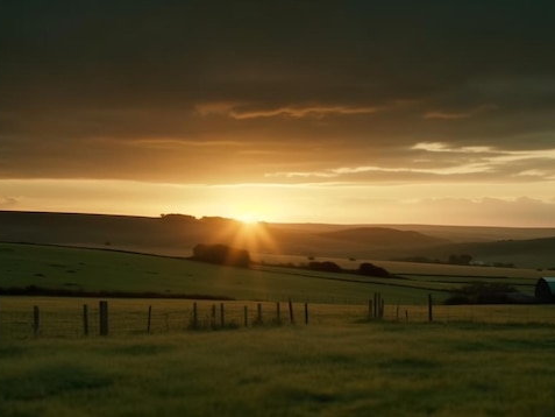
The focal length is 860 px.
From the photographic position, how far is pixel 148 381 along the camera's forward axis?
67.4ft

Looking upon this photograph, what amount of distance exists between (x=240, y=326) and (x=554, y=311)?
109ft

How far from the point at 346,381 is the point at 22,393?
7.43 meters

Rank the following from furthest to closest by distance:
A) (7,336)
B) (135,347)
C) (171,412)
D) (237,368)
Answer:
(7,336)
(135,347)
(237,368)
(171,412)

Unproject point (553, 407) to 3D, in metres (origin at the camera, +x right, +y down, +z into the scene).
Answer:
(5.72, 4.12, 17.70)

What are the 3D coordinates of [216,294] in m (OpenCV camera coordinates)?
(-5.42, 7.68, 77.70)

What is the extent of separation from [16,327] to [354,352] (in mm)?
18394

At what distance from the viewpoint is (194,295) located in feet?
249

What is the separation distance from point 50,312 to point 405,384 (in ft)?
108

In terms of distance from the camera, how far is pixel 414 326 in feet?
126

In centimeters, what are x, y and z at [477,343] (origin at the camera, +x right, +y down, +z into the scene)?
(704, 473, 3013)

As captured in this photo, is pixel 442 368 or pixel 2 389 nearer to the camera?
pixel 2 389

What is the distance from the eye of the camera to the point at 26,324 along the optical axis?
4083cm

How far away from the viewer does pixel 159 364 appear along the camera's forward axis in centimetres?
2333

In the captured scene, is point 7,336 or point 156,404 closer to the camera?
point 156,404

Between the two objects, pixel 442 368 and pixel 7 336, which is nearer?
pixel 442 368

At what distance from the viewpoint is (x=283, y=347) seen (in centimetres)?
2742

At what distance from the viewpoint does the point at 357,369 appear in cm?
2284

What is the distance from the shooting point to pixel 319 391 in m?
19.2

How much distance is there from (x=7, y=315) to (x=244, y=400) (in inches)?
1251

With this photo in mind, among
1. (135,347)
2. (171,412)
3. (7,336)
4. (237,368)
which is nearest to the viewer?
(171,412)

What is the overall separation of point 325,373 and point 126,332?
49.1ft

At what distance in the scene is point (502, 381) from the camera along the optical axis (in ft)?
68.9
